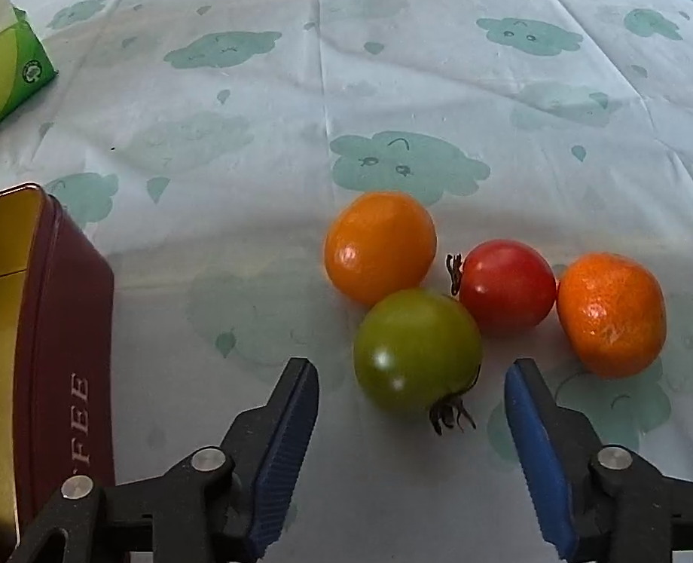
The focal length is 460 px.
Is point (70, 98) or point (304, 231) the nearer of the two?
point (304, 231)

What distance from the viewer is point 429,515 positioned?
0.406 feet

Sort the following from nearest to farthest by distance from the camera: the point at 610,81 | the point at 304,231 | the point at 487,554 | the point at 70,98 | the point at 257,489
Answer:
the point at 257,489 < the point at 487,554 < the point at 304,231 < the point at 610,81 < the point at 70,98

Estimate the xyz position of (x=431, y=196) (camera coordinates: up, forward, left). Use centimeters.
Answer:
(3.4, 18.0, -3.3)

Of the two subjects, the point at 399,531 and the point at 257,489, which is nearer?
the point at 257,489

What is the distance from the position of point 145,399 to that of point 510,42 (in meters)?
0.259

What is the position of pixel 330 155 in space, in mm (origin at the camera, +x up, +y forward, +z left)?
(53, 194, 8)

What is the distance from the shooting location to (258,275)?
16.8cm

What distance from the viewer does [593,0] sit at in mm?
266

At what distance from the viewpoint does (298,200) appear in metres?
0.183

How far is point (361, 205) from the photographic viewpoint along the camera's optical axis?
0.471 feet

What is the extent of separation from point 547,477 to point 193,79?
0.247 m

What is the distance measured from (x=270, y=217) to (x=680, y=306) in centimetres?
16.6

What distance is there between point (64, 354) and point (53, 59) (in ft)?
0.882

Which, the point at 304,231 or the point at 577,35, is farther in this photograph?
the point at 577,35

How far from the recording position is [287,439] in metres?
0.093

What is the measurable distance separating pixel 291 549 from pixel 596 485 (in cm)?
9.2

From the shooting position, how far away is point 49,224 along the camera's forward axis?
12.8 centimetres

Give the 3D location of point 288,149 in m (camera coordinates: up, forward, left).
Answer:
(0.057, 0.197, 0.027)

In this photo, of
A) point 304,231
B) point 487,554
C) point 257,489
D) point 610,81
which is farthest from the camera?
point 610,81

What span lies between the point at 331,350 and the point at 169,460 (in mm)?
66

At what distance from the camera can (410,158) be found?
0.190 meters

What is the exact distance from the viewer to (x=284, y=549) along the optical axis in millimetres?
122
